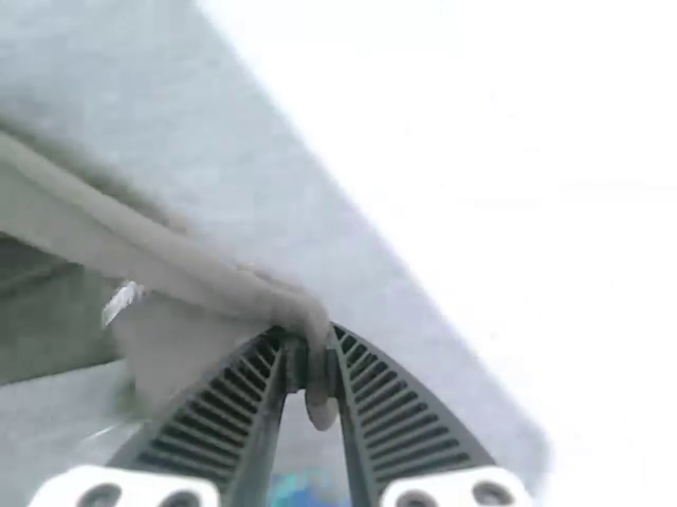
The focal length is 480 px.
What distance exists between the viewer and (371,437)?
8.8 centimetres

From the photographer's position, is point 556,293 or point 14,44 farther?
point 556,293

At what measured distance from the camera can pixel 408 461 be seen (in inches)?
3.27

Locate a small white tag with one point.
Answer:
(123, 302)

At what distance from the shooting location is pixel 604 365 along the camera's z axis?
1.735ft

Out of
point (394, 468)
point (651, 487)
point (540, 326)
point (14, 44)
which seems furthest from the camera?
point (651, 487)

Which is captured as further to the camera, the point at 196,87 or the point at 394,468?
the point at 196,87

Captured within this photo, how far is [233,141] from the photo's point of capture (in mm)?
427

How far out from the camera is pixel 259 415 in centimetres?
9.4

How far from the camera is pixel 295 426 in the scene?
0.404m

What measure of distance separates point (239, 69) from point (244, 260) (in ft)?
0.603

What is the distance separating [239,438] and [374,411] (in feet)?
0.086

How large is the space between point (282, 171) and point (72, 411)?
25.9 centimetres

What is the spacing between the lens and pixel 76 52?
0.355m

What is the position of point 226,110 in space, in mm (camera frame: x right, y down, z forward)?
(-110, -130, 429)

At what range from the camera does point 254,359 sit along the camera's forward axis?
114 millimetres

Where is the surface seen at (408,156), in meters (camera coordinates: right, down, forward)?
(0.055, -0.091, 0.443)

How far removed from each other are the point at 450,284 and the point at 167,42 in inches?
14.34
